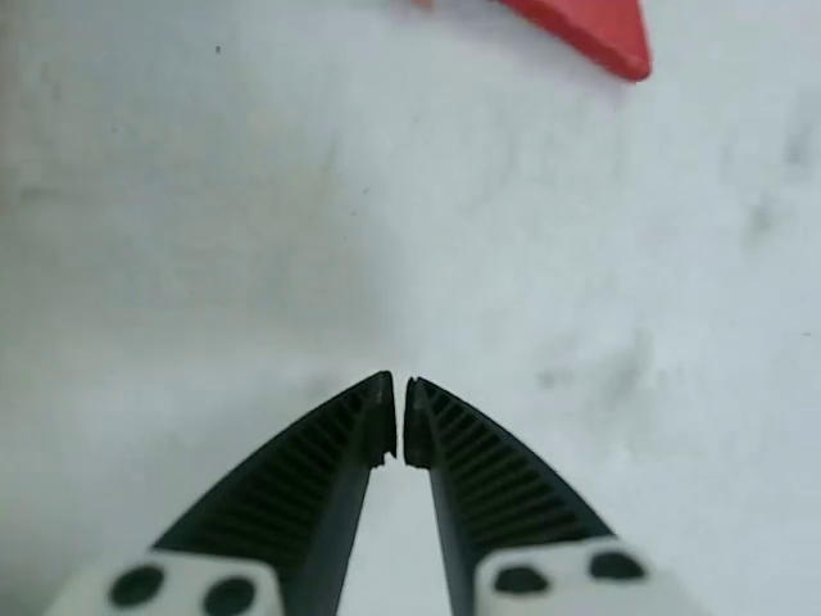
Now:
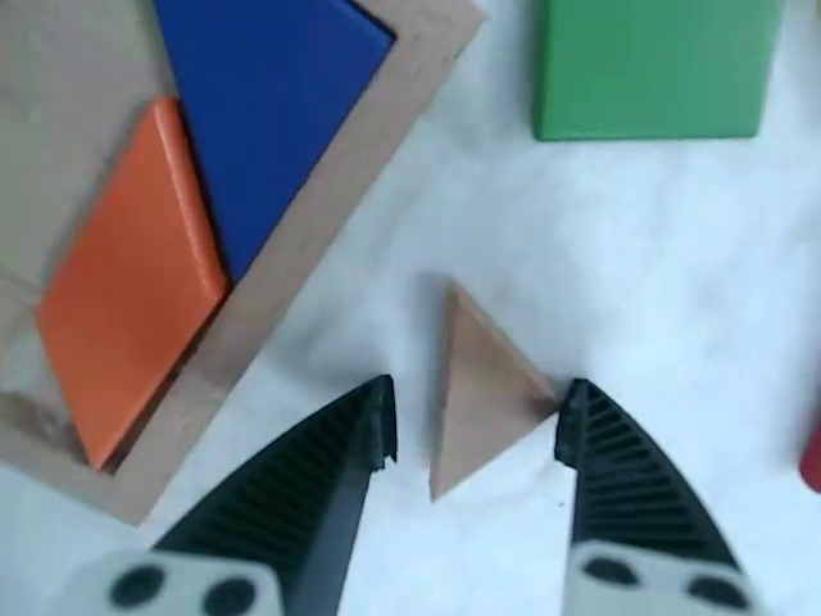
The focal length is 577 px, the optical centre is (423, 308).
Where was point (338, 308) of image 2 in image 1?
[52, 71]
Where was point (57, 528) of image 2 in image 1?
out of view
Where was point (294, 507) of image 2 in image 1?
on the gripper
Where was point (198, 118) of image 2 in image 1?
out of view
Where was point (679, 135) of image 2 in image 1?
out of view
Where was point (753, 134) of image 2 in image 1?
out of view
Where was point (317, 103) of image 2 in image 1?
out of view
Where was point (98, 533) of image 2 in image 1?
out of view
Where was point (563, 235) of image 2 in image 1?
out of view
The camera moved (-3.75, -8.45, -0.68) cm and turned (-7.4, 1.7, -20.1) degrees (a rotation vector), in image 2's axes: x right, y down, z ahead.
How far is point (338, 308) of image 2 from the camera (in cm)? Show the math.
In image 1: (52, 71)
Lens distortion: small
Without the rotation = (52, 71) rotated by (7.4, -1.7, 20.1) degrees = (125, -157)
Parallax in y = -157 - 308 = -465 px
Pixels from centre = -157 - 308 = -465 px
Depth = (focal length * move down - pixels from centre * move ahead) / parallax = (577 * (-8.45) - (-465) * (-0.68)) / (-465) = (-4875.65 - 316.2) / (-465) = -5191.85 / (-465) = 11.2 cm
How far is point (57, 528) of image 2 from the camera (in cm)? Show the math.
In image 1: out of view, so can't triangulate
Depth ≈ 13.3 cm
